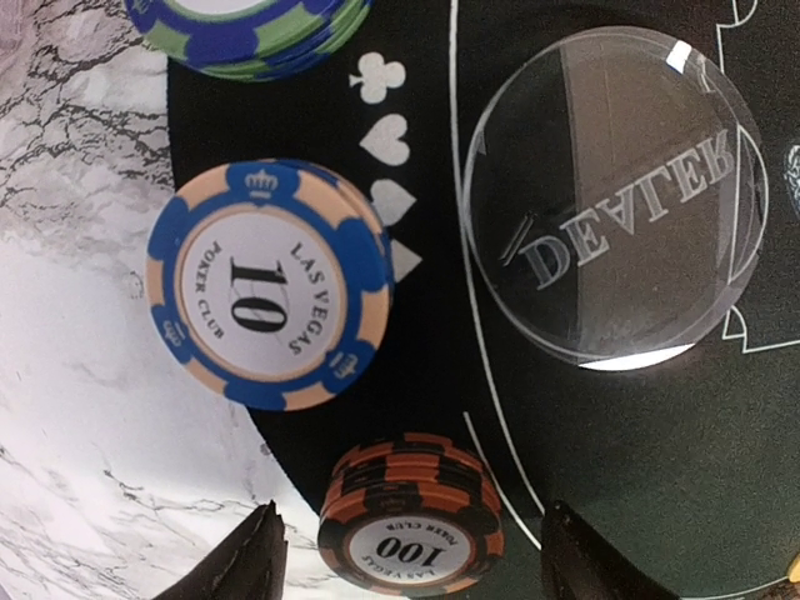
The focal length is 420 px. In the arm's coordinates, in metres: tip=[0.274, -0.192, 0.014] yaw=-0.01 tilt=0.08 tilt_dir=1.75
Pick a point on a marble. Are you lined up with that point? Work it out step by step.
Marble: at (131, 468)
Where the gripper would land: (412, 527)
Error right in the image ≈ -0.083 m
Error up in the image ≈ 0.005 m
Image right, in the arm's axes = (cos(yaw), sin(yaw)) = (cos(-0.01), sin(-0.01)) = (1.000, -0.010)
Image up, in the arm's axes = (-sin(yaw), cos(yaw)) = (0.010, 1.000)
Move = error right × image right + error up × image up = -0.083 × (1.000, -0.010) + 0.005 × (0.010, 1.000) = (-0.083, 0.006) m
Goal = tip + move = (0.274, -0.192) + (-0.083, 0.006) = (0.191, -0.186) m
Distance to move = √((-0.083)² + 0.006²) = 0.083 m
Lined up (within 0.02 m)? 0.083 ≥ 0.02, so no
